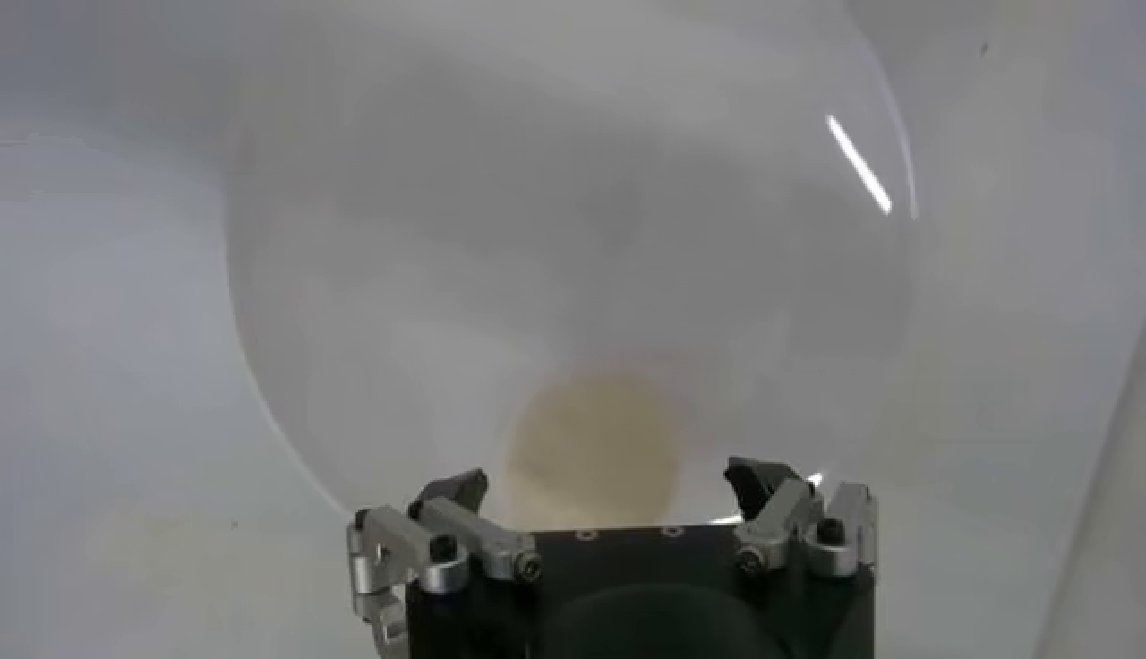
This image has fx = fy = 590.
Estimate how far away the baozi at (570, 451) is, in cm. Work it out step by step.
Actual span ≈ 8.4 cm
Edge pixels: (508, 453), (676, 449)
Apparent span = sqrt((676 - 508)^2 + (453 - 449)^2) = 168 px
Depth = focal length * actual span / apparent span = 590 * 8.4 / 168 = 29.5 cm
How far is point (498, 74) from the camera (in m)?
0.264
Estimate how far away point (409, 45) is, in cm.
25.4
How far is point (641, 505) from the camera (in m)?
0.298
